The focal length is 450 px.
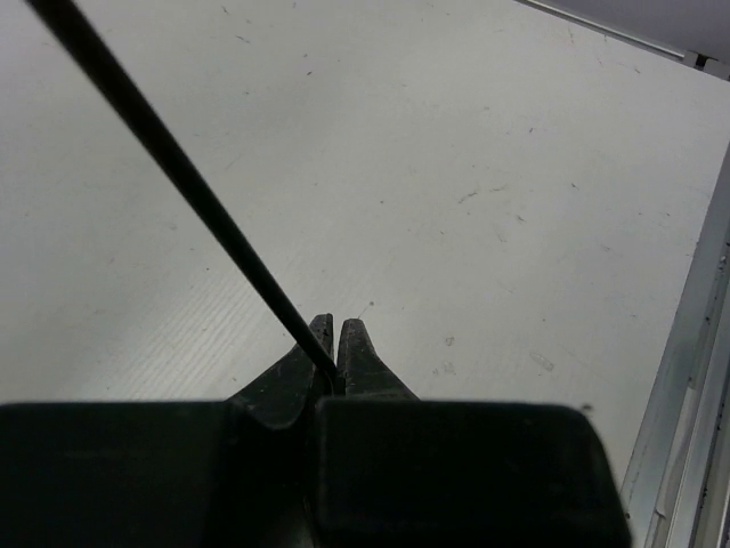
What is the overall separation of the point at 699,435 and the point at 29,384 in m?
0.349

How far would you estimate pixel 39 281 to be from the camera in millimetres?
255

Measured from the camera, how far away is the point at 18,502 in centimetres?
3.0

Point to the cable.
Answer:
[172, 160]

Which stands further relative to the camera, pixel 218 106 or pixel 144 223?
pixel 218 106

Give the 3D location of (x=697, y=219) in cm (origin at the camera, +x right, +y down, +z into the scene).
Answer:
(22.7, -3.9, 29.5)

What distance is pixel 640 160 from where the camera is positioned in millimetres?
319

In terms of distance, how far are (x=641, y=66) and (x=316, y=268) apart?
32.9cm

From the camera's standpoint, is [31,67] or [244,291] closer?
[244,291]

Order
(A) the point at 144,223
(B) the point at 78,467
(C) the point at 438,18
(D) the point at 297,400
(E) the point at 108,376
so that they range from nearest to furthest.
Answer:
(B) the point at 78,467
(D) the point at 297,400
(E) the point at 108,376
(A) the point at 144,223
(C) the point at 438,18

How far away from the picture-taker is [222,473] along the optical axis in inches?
1.52

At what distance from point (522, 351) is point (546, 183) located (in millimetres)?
126

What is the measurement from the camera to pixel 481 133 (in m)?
0.326

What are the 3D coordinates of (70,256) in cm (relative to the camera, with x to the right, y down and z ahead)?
(-17.0, -1.3, 26.4)

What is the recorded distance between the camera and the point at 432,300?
25.9 cm

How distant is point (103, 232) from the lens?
273 mm

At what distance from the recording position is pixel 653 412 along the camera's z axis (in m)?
0.234

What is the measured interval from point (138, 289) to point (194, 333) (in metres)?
0.045

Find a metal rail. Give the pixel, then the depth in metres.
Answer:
(698, 378), 0.246 metres
